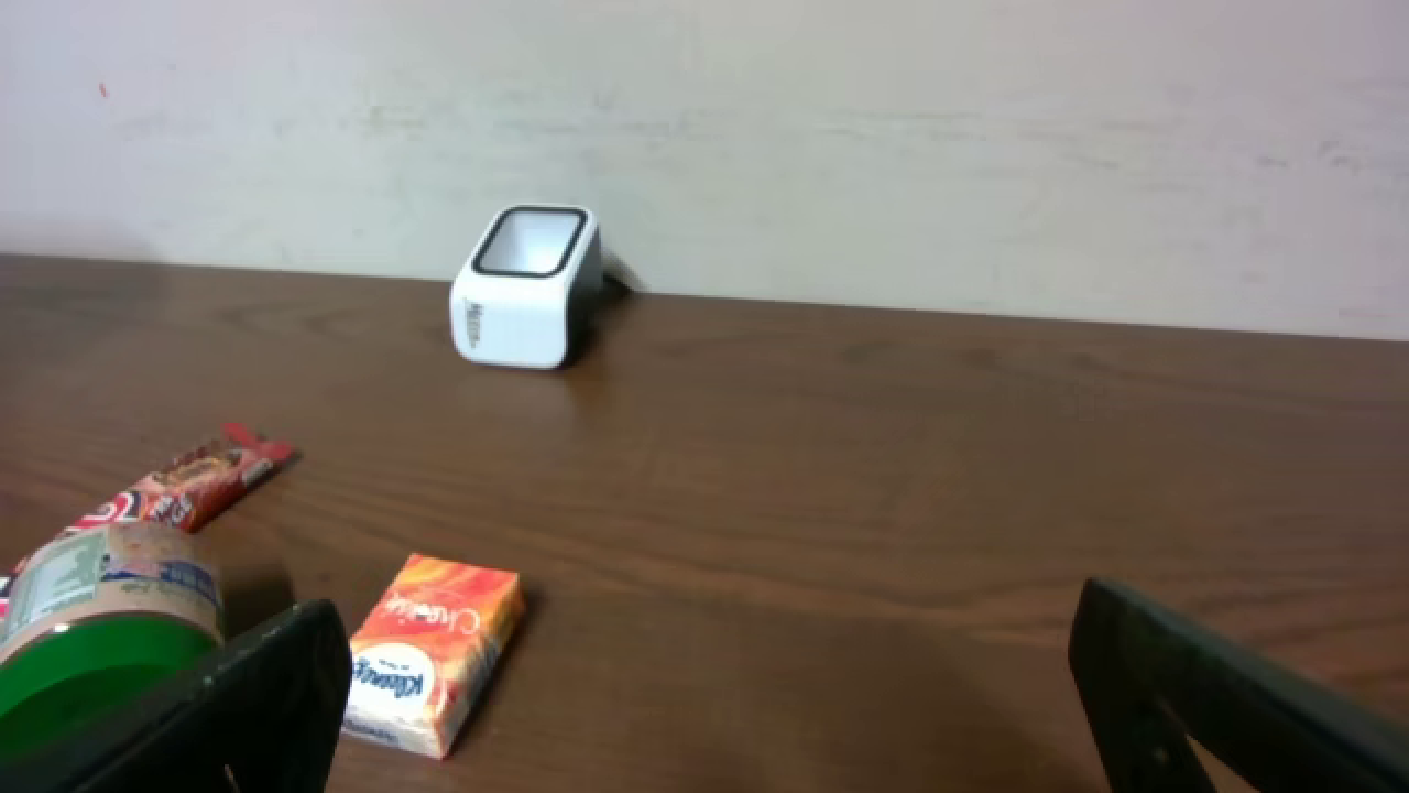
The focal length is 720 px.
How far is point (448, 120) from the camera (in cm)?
60.0
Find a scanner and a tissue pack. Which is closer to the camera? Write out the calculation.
Scanner: pixel (529, 287), depth: about 49.2 cm
Tissue pack: pixel (432, 648), depth: about 26.7 cm
Comparison: 26.7 < 49.2
Closer: tissue pack
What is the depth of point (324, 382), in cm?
50.8
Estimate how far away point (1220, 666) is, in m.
0.069
